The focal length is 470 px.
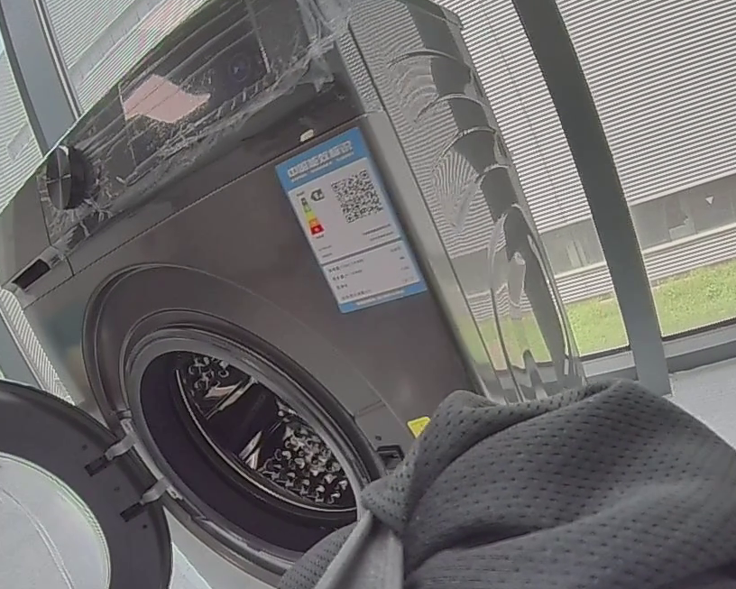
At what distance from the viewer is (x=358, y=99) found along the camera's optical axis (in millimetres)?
264

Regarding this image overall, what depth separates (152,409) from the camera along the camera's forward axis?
54.3 centimetres

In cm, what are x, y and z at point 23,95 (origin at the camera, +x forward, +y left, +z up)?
(132.4, 119.3, 65.2)

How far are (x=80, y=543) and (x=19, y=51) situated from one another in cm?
162.1

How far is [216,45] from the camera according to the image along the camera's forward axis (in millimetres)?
277

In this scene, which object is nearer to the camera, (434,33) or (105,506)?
(434,33)

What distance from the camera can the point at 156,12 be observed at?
115.8 cm

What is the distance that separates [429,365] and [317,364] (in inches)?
3.85

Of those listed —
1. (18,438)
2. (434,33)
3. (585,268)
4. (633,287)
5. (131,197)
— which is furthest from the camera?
(585,268)

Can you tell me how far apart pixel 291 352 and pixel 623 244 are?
0.711m

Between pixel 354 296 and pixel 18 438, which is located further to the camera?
pixel 18 438

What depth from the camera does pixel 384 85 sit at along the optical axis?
0.294 metres

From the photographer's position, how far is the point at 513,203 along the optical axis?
513 mm

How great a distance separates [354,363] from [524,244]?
259 mm

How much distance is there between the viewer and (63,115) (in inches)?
55.20

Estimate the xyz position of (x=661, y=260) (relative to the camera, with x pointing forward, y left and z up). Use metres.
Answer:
(0.934, -0.658, 0.069)

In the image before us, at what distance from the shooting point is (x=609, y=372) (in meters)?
0.986

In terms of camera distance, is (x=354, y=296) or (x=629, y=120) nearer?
(x=354, y=296)

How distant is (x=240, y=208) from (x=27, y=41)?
1.697 meters

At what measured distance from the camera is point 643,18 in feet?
2.441

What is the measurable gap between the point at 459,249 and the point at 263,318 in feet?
0.529

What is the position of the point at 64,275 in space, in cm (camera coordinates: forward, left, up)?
(46.9, 33.4, 1.6)

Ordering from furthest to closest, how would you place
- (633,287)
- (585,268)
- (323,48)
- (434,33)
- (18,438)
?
(585,268) → (633,287) → (18,438) → (434,33) → (323,48)
